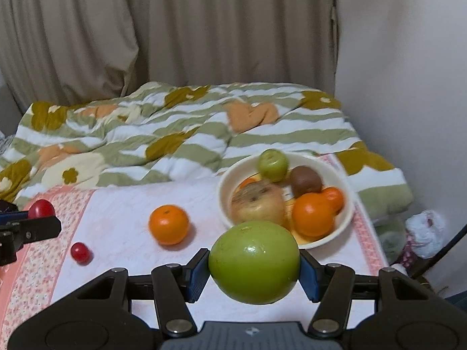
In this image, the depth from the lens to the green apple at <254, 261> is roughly 0.114 metres.
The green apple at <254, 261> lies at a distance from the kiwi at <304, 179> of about 0.263 metres.
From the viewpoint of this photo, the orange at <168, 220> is 0.314 metres away.
